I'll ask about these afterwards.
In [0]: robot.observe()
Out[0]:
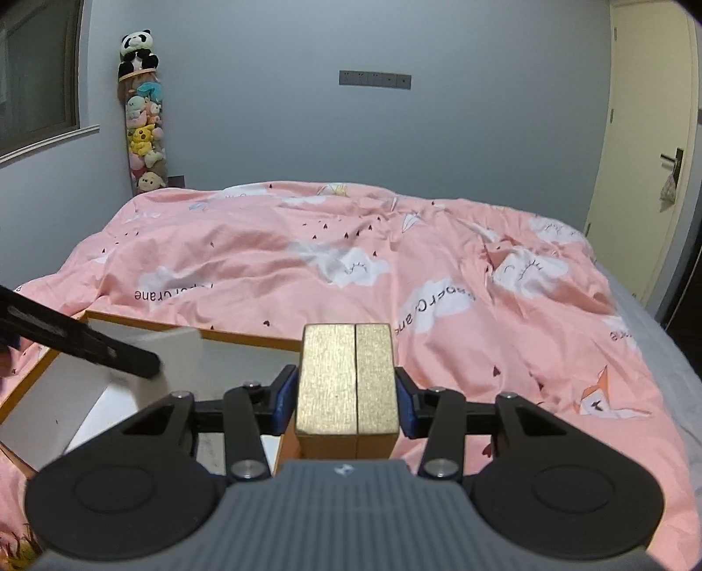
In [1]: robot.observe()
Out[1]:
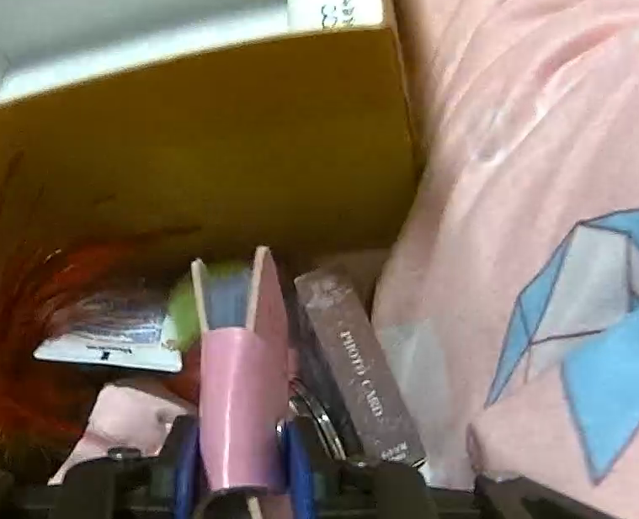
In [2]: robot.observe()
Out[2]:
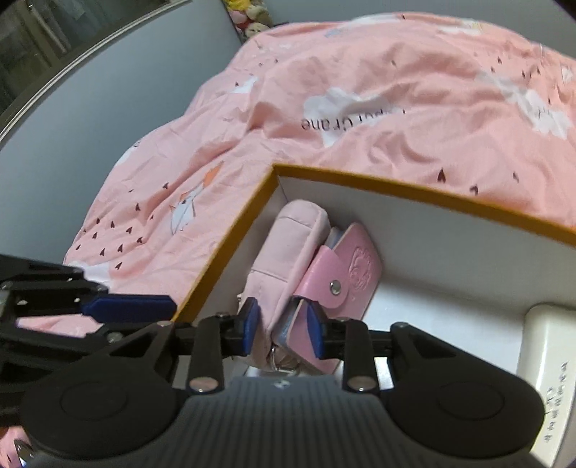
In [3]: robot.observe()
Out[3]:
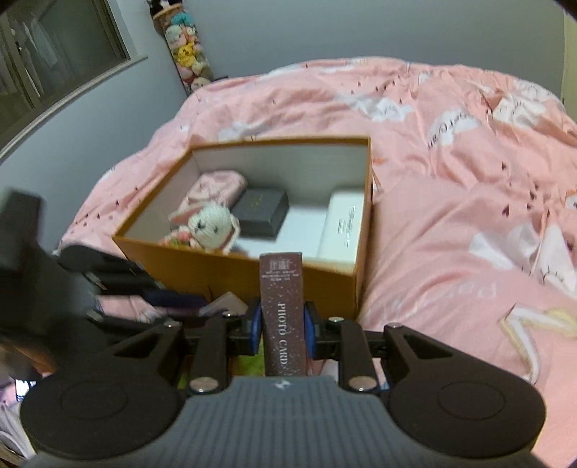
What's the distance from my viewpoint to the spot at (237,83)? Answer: approx. 41.9 in
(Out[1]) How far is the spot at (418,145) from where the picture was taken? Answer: approx. 9.6 in
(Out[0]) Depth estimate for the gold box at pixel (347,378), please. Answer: approx. 4.7 in
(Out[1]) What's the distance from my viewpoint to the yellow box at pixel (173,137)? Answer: approx. 8.4 in
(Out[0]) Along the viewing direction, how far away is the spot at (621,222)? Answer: approx. 60.9 in
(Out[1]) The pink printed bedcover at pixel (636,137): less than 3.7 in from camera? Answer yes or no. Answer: no
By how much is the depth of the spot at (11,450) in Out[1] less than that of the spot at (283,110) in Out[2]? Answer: 5.3 in
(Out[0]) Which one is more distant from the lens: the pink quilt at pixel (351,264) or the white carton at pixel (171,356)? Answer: the pink quilt
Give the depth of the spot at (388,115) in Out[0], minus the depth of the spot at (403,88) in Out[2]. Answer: 56.1 in
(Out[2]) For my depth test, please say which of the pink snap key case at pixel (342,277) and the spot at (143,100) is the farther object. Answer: the spot at (143,100)
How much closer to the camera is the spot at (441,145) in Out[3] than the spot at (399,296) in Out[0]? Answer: 6.8 in
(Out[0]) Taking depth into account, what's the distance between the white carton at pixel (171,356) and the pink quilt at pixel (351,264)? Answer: approx. 21.1 in
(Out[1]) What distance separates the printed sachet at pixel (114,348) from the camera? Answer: approx. 9.3 in
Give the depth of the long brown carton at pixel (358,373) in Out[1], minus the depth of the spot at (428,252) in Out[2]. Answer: 2.5 in
